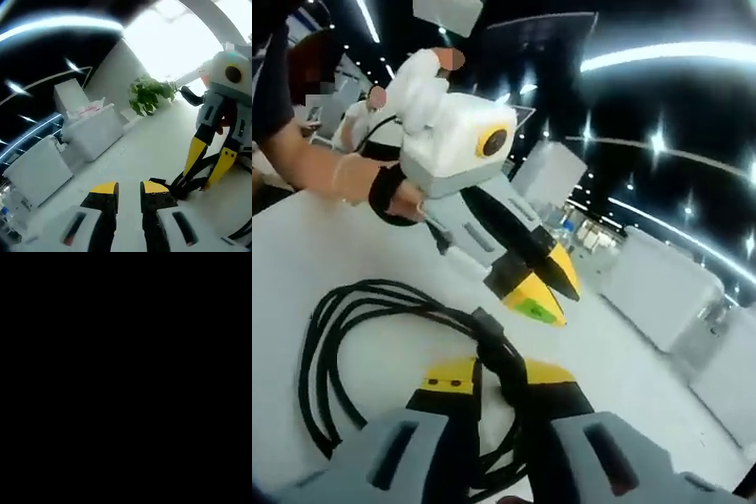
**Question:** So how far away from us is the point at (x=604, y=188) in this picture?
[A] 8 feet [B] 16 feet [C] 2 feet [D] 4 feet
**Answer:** B

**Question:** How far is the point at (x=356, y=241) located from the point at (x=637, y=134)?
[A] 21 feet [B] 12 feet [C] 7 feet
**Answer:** B

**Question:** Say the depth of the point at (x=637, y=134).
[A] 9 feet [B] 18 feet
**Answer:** A

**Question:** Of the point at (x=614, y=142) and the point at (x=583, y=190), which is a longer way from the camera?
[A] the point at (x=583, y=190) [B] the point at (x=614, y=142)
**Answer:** A

